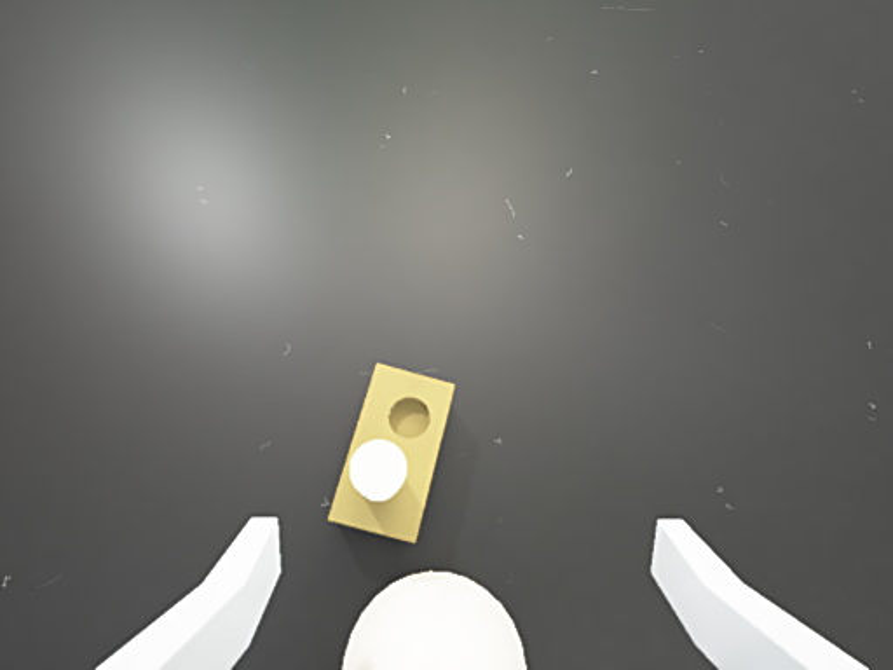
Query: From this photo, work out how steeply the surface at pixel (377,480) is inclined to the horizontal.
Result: 0 degrees.
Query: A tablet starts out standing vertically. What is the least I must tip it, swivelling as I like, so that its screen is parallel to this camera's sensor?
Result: 70 degrees.
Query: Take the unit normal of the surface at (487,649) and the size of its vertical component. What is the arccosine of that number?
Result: 37 degrees.
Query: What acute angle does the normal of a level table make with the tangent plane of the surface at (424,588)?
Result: 23 degrees.
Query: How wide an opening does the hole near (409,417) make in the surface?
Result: 1.7 cm.
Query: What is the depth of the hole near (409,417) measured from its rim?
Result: 0.7 cm.
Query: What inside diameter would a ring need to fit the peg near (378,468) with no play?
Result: 1.7 cm.
